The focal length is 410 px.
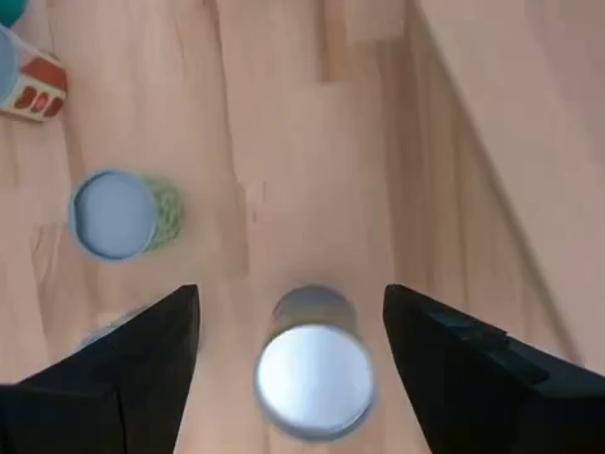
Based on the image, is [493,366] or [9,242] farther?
[9,242]

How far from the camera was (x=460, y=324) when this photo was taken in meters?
0.083

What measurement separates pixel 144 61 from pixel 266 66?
3.82 inches

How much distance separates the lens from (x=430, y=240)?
31.5cm

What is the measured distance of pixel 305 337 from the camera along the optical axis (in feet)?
0.731

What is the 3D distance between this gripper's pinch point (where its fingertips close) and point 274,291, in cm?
21.6

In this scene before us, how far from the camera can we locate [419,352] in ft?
0.301

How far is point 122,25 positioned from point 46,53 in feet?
0.206

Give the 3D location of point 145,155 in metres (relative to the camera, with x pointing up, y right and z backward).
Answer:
(0.057, -0.126, -0.314)

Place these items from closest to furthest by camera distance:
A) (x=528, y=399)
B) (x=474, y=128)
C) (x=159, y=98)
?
(x=528, y=399), (x=474, y=128), (x=159, y=98)

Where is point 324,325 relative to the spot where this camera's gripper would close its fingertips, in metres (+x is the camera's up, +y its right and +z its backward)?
(-0.034, 0.013, -0.114)

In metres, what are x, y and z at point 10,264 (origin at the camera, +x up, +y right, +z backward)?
(-0.032, -0.252, -0.324)

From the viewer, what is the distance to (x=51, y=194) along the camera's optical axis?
1.043 feet

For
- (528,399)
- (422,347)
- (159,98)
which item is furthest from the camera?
(159,98)

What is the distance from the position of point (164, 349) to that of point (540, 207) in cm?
15.0

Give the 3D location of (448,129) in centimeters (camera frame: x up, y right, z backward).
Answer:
(7.1, 10.4, -30.8)

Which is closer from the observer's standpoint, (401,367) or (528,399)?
(528,399)

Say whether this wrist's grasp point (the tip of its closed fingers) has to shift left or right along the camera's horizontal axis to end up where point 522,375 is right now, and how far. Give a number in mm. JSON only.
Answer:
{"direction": "right", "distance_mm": 35}

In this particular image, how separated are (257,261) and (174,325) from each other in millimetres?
242

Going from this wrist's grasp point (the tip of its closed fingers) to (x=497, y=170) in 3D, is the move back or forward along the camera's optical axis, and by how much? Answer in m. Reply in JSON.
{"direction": "forward", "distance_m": 0.054}

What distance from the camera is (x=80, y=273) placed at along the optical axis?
12.72 inches

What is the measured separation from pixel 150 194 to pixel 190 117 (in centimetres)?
8.2

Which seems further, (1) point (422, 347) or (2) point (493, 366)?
(1) point (422, 347)

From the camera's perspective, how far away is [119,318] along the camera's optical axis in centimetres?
32.6

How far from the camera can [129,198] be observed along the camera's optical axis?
0.864 feet

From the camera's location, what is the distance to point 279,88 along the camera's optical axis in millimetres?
308

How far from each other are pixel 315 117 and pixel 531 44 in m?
0.168
